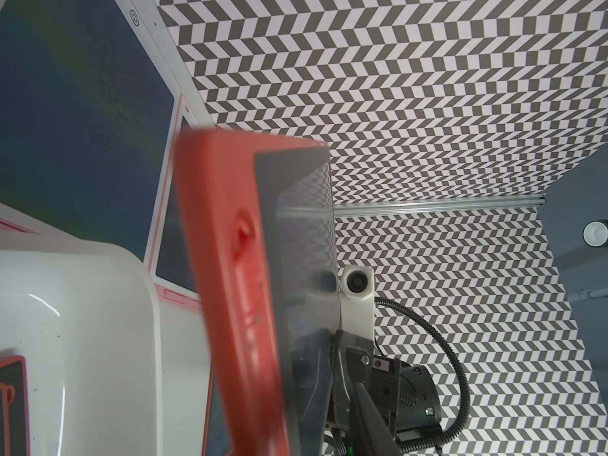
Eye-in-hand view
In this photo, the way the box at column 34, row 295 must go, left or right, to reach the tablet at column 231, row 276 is right.
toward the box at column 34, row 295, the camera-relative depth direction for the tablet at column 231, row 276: farther
